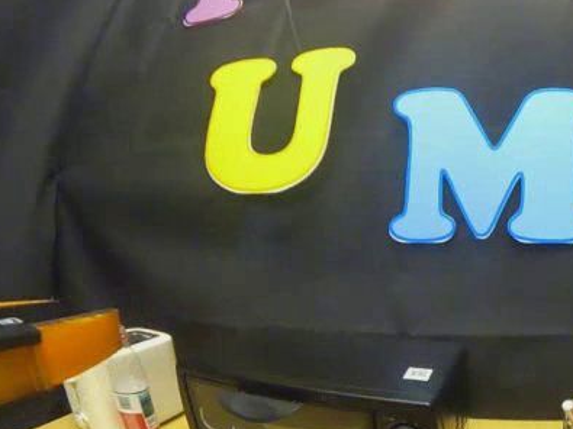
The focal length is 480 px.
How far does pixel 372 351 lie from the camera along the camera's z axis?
1.914 ft

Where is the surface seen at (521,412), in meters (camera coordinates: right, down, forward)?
(0.349, 0.369, 0.613)

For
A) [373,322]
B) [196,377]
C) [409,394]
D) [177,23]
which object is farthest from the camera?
[177,23]

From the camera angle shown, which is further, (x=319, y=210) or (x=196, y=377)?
(x=319, y=210)

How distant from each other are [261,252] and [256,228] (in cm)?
5.2

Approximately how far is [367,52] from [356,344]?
22.71 inches

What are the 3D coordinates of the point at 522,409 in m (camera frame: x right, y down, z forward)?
(0.350, 0.362, 0.610)

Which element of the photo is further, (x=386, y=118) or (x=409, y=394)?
(x=386, y=118)

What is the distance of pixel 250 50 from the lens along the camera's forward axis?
96.8 cm

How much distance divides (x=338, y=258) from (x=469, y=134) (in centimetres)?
31.9

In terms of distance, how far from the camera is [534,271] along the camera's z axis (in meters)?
0.621

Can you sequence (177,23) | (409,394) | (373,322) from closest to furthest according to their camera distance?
(409,394), (373,322), (177,23)

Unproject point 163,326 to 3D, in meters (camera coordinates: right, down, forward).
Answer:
(-0.295, 0.257, 0.984)

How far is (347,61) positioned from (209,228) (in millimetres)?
440

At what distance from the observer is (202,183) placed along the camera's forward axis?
0.962 metres

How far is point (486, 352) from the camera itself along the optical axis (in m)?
0.646

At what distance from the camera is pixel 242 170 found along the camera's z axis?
90.7 cm

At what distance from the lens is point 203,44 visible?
1.048m

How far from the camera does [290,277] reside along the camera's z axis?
2.710ft

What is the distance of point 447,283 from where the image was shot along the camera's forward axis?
68.7 centimetres

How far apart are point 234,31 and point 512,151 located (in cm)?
71.2

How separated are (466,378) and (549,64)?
23.28 inches

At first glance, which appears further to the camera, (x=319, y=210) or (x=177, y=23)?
(x=177, y=23)
